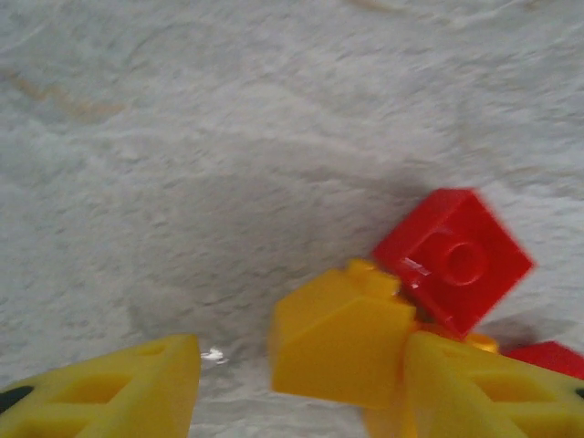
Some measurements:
Of the yellow brick near 342,338 and the point at 550,145, which has the smaller depth?
Answer: yellow brick near 342,338
Of the point at 540,286 and the point at 474,194, which has the smaller depth?
Answer: point at 474,194
What's the distance from my viewpoint to the red brick near 453,260 (metres)? Just the number.
Answer: 0.104
